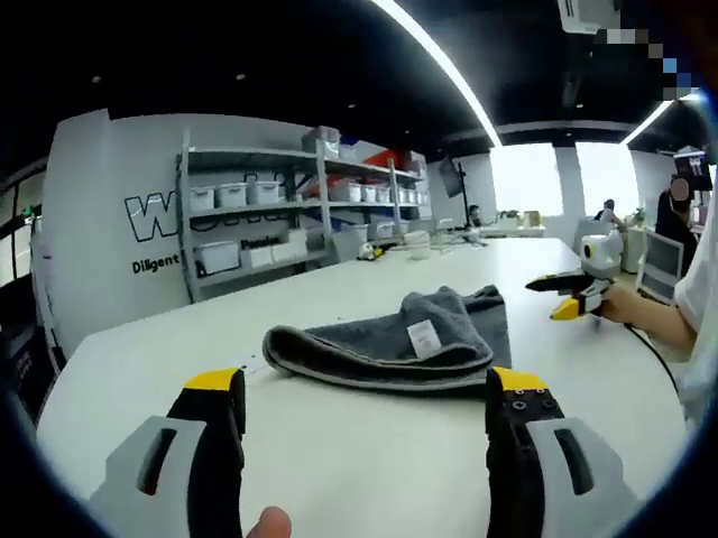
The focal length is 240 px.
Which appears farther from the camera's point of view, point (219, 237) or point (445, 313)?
point (219, 237)

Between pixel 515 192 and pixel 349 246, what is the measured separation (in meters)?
4.99

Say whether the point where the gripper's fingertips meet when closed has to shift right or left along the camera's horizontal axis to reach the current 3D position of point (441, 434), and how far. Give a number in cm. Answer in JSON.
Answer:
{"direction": "right", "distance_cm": 7.2}

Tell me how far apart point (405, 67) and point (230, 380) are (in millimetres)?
3477

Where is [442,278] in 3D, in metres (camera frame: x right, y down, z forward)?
(0.245, 0.028, 0.714)

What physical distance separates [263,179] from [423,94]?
2.77m

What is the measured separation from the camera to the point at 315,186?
3096mm

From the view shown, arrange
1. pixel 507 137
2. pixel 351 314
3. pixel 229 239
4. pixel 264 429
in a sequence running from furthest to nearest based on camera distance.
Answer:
pixel 507 137 > pixel 229 239 > pixel 351 314 > pixel 264 429

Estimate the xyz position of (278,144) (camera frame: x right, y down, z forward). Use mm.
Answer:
(-1143, -1689, 2744)

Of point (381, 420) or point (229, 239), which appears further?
point (229, 239)

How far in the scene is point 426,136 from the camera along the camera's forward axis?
458.7cm

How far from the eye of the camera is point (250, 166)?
2.33 meters

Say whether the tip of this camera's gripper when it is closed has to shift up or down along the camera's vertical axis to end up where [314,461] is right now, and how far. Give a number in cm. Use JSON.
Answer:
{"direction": "down", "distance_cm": 11.2}

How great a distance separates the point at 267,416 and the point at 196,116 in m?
3.07

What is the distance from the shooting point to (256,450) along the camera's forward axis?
6.15 inches

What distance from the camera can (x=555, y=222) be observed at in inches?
173.76

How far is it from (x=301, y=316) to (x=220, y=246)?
181.8cm

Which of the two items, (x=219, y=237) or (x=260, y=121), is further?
(x=260, y=121)

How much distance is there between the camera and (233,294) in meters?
0.81

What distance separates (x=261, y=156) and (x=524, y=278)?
2423 millimetres

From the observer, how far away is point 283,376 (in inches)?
11.39

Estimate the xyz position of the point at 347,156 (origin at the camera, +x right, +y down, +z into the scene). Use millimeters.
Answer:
(-221, -1515, 2934)

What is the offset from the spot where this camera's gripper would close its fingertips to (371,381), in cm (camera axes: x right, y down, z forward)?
(1.2, 7.6, 12.5)

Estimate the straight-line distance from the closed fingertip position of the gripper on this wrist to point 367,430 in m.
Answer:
0.12

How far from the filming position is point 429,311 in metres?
0.31

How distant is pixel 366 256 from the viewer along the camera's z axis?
49.93 inches

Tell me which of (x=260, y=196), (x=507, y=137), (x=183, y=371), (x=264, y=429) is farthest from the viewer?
(x=507, y=137)
